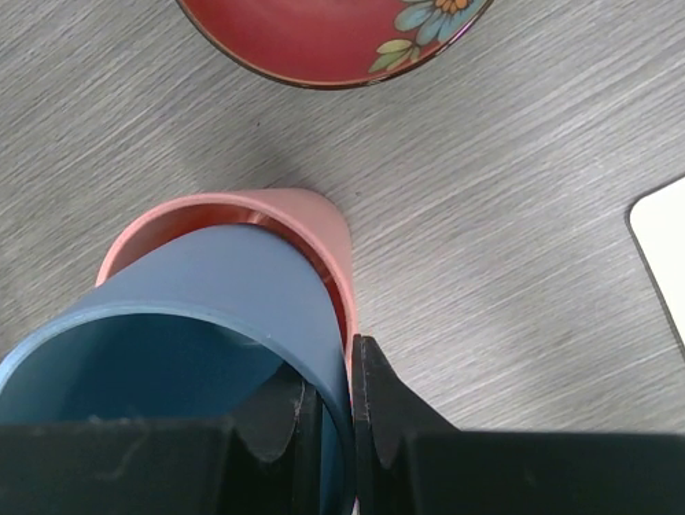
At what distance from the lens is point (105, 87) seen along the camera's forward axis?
0.284m

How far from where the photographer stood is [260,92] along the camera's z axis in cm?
27.7

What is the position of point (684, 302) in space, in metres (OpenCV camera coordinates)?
(0.180, 0.024, 0.277)

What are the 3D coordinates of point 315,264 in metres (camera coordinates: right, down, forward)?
(-0.009, 0.002, 0.173)

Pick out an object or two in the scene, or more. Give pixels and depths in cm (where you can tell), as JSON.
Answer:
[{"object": "red patterned plate", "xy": [320, 8], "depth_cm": 23.2}, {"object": "pink cup", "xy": [313, 221]}, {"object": "light blue cup", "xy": [169, 352], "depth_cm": 16.0}]

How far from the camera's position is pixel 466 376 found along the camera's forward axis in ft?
0.994

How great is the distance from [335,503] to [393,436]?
0.142 ft

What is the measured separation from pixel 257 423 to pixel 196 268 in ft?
0.148

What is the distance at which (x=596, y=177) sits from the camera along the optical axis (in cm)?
27.0

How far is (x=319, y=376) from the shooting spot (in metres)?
0.102

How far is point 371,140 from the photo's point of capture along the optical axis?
10.91 inches

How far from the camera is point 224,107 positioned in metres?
0.281

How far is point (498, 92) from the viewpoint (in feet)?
0.870

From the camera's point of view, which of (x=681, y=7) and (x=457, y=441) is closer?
(x=457, y=441)

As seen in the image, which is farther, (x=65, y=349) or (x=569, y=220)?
(x=569, y=220)

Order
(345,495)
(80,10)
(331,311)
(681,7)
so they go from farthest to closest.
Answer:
(80,10) > (681,7) > (331,311) > (345,495)

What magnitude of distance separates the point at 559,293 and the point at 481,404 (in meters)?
0.078

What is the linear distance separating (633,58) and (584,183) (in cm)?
6.1
